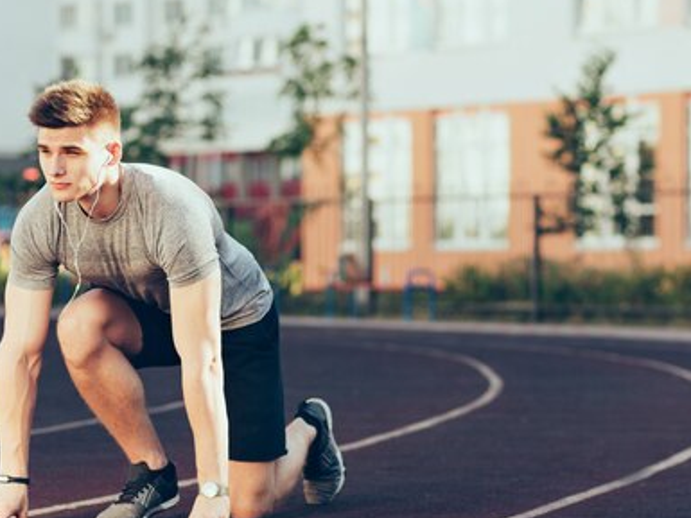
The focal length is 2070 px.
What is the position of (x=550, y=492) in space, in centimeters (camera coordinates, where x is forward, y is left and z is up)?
(929, -92, -105)

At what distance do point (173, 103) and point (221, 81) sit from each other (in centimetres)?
1475

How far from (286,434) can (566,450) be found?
3232 mm

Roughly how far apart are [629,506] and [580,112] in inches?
878

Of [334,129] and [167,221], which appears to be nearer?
[167,221]

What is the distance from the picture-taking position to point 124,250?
7353mm

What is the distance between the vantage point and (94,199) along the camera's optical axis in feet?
23.6

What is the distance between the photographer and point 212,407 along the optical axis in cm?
714

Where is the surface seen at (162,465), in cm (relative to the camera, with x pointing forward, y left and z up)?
(815, 72, -81)

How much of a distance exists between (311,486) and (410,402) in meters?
5.96

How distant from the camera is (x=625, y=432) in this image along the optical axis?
1221cm

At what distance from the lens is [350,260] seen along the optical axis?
31.8m

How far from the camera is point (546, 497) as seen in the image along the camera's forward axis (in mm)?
9089

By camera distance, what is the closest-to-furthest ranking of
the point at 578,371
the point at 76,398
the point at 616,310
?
the point at 76,398 → the point at 578,371 → the point at 616,310

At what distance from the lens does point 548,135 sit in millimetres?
30471

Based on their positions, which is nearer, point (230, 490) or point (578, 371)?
point (230, 490)

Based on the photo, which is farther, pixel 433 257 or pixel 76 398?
pixel 433 257

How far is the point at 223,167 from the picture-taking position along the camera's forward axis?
60.5 m

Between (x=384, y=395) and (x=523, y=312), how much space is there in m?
14.3

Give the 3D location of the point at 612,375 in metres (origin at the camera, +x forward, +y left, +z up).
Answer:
(17.49, -2.26, -0.98)

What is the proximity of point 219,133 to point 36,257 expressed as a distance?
1142 inches

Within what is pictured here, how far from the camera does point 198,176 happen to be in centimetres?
5039

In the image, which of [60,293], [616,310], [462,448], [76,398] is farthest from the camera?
[60,293]
